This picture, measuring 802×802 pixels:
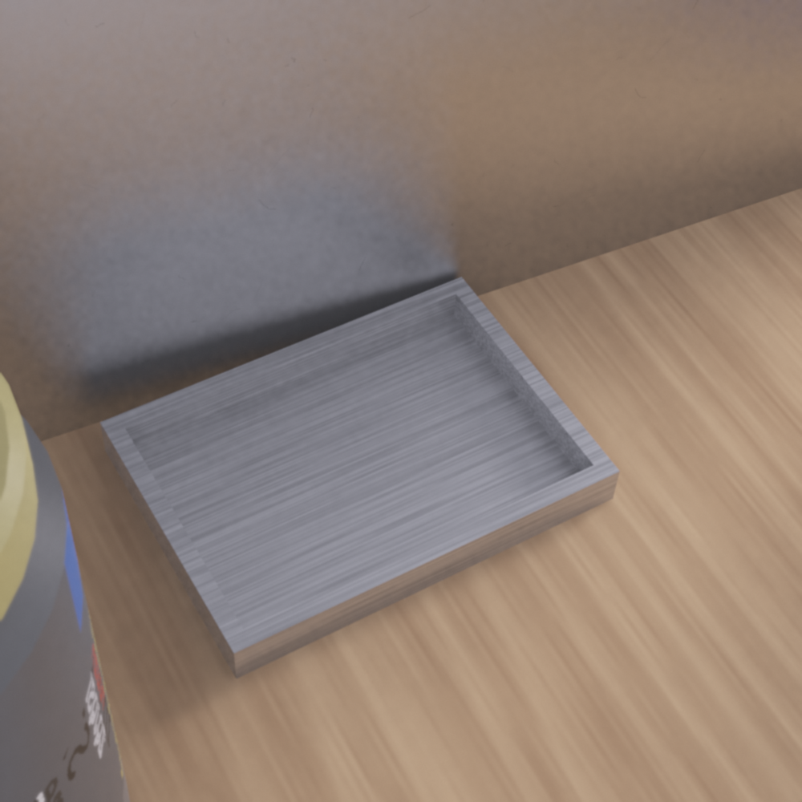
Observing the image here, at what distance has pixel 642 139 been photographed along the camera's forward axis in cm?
39.5

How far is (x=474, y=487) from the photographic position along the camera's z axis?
0.370 metres

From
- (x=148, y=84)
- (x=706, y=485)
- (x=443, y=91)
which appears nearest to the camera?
(x=148, y=84)

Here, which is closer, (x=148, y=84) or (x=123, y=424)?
(x=148, y=84)

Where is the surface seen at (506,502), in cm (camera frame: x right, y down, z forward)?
(2.5, 2.4, 36.7)

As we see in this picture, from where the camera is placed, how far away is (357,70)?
1.095 ft

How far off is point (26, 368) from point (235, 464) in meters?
0.054

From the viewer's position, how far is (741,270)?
423 millimetres

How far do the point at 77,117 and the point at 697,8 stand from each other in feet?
0.497

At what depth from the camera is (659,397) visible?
0.393m

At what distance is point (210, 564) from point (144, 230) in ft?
0.251

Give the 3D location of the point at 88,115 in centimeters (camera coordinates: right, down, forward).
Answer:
(-6.2, -5.7, 31.0)

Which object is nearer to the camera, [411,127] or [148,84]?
[148,84]

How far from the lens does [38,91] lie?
0.301 metres

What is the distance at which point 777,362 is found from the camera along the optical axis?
0.402 meters

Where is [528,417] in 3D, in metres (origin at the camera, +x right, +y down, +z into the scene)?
(0.032, 0.004, 0.384)

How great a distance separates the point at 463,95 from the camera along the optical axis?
354 millimetres

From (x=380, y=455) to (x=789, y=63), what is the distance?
0.147 meters

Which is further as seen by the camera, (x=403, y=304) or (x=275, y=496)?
(x=403, y=304)

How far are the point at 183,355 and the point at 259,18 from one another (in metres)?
0.096

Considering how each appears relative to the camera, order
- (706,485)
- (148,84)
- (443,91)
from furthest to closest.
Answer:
1. (706,485)
2. (443,91)
3. (148,84)

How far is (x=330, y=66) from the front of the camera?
0.330m

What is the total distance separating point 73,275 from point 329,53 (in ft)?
0.243
